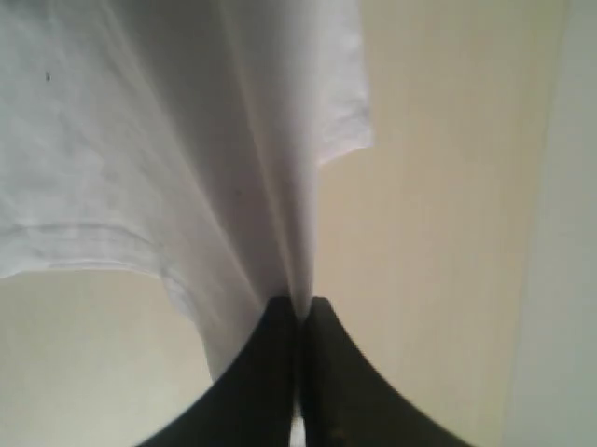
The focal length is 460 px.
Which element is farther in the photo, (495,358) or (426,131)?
(495,358)

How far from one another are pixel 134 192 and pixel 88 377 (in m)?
0.112

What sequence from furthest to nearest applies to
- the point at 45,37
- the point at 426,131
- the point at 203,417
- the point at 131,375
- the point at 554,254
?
1. the point at 554,254
2. the point at 426,131
3. the point at 131,375
4. the point at 45,37
5. the point at 203,417

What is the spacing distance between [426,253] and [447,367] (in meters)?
0.143

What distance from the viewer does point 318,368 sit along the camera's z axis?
84 millimetres

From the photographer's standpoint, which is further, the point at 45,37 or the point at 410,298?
the point at 410,298

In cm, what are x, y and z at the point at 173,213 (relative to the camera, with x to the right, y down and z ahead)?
(-6.6, 0.5, 24.6)

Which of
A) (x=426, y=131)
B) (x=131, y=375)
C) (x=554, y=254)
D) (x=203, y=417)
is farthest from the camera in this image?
(x=554, y=254)

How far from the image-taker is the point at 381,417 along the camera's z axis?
0.223 ft

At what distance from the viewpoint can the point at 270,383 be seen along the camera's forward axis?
7.8 centimetres

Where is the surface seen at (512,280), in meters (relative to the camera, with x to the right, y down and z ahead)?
(0.215, 0.076, 0.462)

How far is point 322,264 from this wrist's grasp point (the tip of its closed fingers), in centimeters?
20.8

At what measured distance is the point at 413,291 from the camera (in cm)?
39.1

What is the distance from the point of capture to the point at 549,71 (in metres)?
0.387

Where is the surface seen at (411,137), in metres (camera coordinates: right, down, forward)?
(0.083, -0.049, 0.331)

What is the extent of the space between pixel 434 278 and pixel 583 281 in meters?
0.131

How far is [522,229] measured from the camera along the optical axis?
1.455 feet

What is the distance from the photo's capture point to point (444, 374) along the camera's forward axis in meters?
0.455

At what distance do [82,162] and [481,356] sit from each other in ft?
1.402

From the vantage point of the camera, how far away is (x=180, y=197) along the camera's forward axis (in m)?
0.243

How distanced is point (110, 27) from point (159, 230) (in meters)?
0.103

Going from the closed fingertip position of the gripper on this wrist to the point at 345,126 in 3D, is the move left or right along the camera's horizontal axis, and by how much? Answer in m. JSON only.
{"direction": "right", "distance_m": 0.032}

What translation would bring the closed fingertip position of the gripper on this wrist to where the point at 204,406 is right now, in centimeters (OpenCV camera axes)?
(-1.3, -0.1, -5.0)

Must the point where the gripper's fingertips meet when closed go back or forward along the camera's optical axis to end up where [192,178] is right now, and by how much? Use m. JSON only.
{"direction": "forward", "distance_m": 0.119}

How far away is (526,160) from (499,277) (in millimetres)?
116

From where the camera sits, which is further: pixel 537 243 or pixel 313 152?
pixel 537 243

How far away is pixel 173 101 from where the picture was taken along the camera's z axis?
22.8 centimetres
